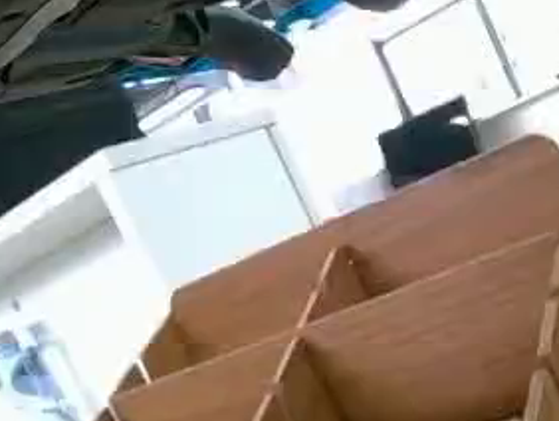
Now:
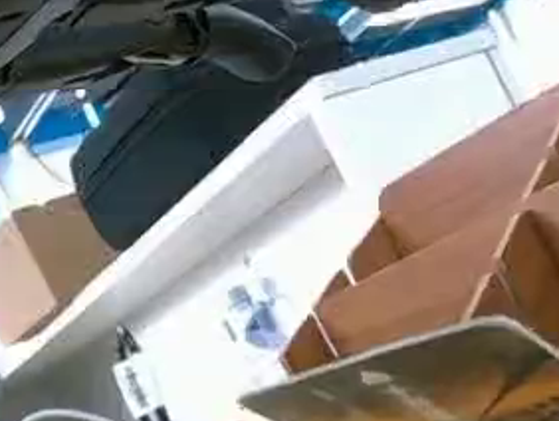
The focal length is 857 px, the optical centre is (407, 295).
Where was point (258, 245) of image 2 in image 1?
[29, 291]
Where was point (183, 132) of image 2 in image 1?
out of view
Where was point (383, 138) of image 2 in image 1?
[168, 207]
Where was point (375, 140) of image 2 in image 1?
[160, 209]
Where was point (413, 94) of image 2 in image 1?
[197, 167]
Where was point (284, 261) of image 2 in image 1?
[57, 308]
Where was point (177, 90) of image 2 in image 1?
out of view
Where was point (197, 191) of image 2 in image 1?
out of view
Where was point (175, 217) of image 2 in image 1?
out of view
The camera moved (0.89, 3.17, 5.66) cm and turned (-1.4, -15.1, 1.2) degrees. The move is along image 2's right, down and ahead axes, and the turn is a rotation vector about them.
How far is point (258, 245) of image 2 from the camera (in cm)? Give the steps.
In image 1: (29, 291)
Lens distortion: small
Corrected for the turn = (29, 291) rotated by (1.4, 15.1, -1.2) degrees = (276, 276)
Parallax in y = 276 - 245 = 31 px
Pixels from centre = 276 - 295 = -19 px
Depth = (focal length · move down - pixels from centre · move ahead) / parallax = (857 · 3.17 - (-19) · 5.66) / 31 = (2716.69 - (-107.54)) / 31 = 2824.23 / 31 = 91.1 cm
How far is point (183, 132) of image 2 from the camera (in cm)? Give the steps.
In image 1: out of view, so can't triangulate
Depth ≈ 68.3 cm
